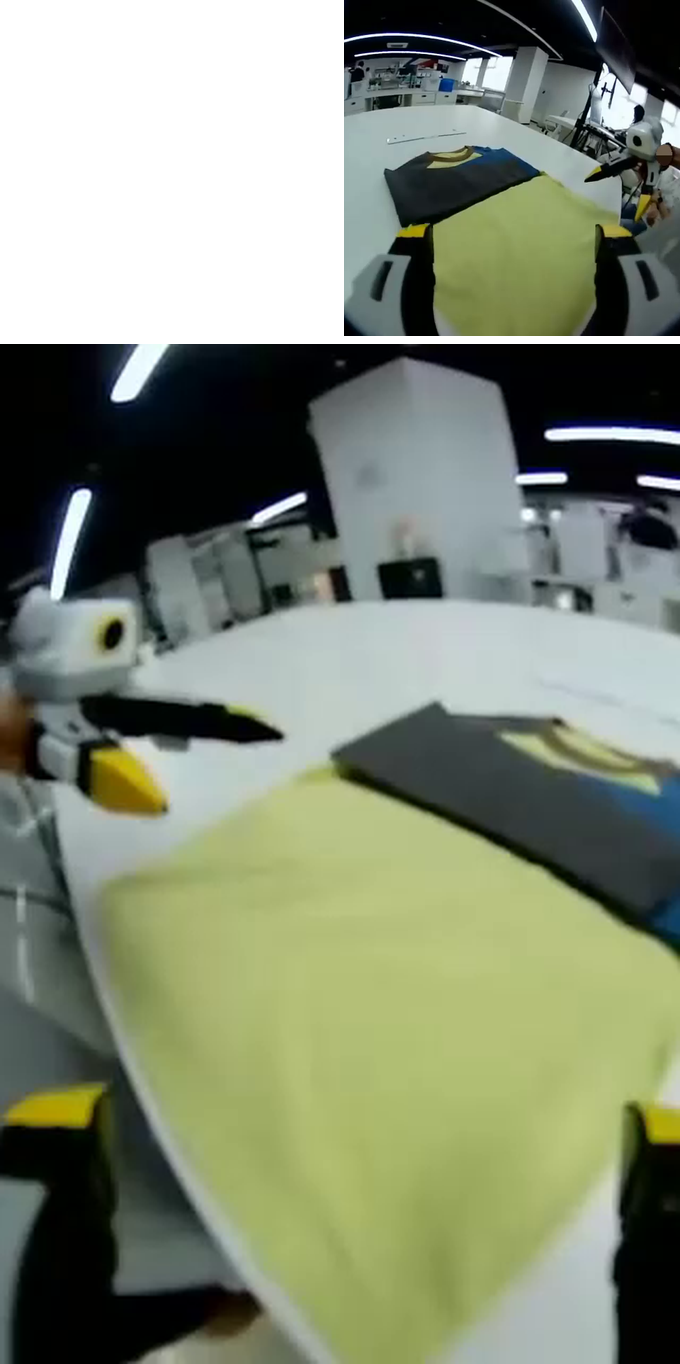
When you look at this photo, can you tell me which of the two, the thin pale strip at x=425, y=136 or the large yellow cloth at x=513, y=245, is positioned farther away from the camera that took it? the thin pale strip
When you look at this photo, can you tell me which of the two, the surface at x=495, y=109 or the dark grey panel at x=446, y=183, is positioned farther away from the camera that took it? the surface at x=495, y=109
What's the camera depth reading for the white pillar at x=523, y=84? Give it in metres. approximately 3.79 meters
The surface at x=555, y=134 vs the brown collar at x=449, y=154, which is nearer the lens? the brown collar at x=449, y=154
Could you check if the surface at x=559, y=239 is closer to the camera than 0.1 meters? no
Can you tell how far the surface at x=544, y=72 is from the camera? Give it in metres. approximately 4.26 meters
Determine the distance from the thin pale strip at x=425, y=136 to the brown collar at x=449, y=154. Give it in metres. approximately 0.16 meters
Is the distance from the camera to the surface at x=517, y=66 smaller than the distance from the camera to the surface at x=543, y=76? yes
